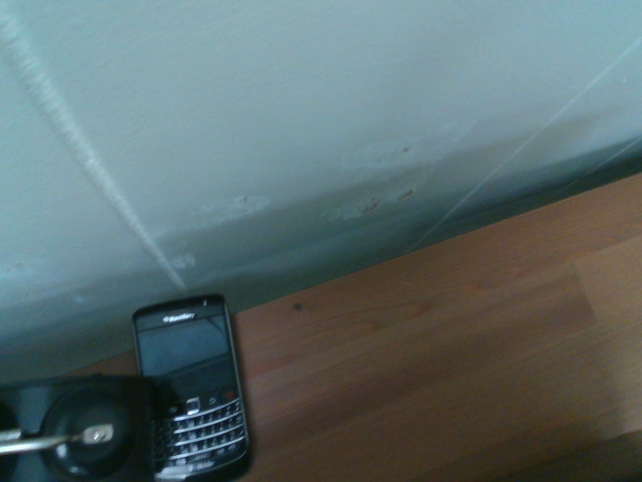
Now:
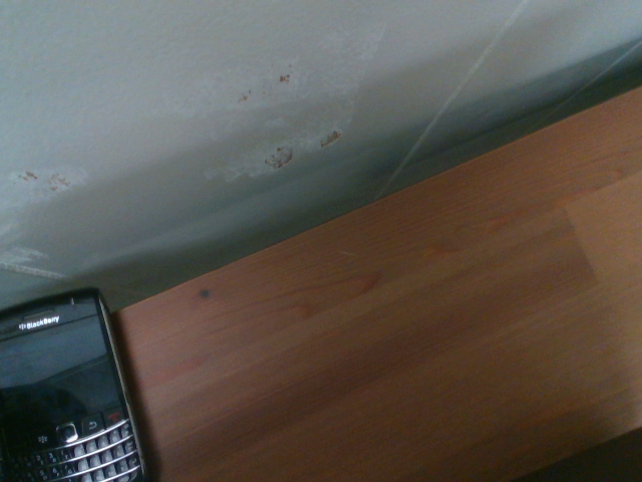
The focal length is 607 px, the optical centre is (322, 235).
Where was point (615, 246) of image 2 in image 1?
[611, 295]
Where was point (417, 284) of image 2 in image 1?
[461, 312]
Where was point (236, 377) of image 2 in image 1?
[320, 373]
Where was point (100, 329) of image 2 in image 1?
[222, 327]
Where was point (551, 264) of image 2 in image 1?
[562, 305]
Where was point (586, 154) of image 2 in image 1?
[590, 223]
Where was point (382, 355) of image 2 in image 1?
[432, 365]
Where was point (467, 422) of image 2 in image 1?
[495, 423]
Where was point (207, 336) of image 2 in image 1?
[299, 339]
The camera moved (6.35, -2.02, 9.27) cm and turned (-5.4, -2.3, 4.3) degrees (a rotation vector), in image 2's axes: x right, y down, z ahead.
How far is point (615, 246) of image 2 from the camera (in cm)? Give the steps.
In image 1: (611, 295)
Lens distortion: small
Corrected for the turn = (611, 295) rotated by (5.4, 2.3, -4.3) degrees = (642, 215)
Shift in y = 215 - 246 = -31 px
Pixels from centre = 215 - 235 = -20 px
Depth = (focal length * move down - pixels from centre * move ahead) / shift = (607 * (-2.02) - (-20) * 9.27) / (-31) = (-1226.14 - (-185.4)) / (-31) = -1040.74 / (-31) = 33.6 cm
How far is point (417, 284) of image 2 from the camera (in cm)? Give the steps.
In image 1: (461, 312)
Lens distortion: small
Corrected for the turn = (461, 312) rotated by (5.4, 2.3, -4.3) degrees = (489, 243)
Shift in x = 489 - 417 = 72 px
Pixels from centre = 489 - 322 = 167 px
Depth = (focal length * move right - pixels from centre * move ahead) / shift = (607 * 6.35 - 167 * 9.27) / 72 = (3854.45 - 1548.09) / 72 = 2306.36 / 72 = 32.0 cm
